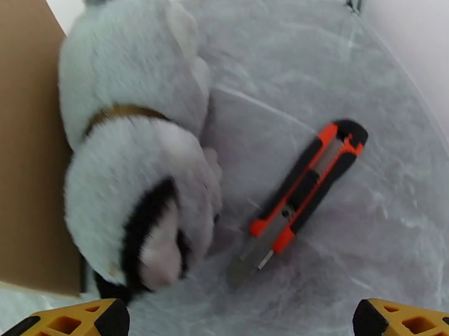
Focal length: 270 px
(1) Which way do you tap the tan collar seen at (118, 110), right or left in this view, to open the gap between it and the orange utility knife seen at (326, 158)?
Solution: Left.
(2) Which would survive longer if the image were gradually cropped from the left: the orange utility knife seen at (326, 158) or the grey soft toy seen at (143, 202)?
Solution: The orange utility knife.
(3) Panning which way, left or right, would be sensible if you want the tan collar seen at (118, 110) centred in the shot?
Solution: Left.
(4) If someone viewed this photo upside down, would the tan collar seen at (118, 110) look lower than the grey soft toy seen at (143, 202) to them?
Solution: Yes.
